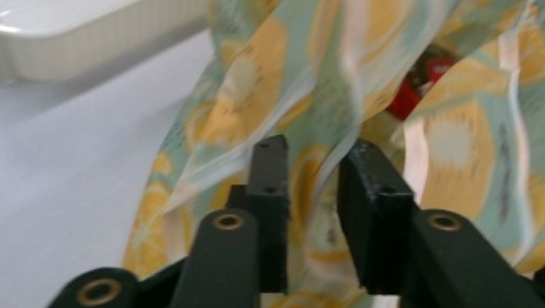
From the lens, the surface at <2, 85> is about 18.7 cm away.
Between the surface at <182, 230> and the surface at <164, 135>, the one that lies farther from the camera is the surface at <164, 135>.
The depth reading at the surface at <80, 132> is 18.8 cm.
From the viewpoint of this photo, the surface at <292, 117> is 10.4 cm away.
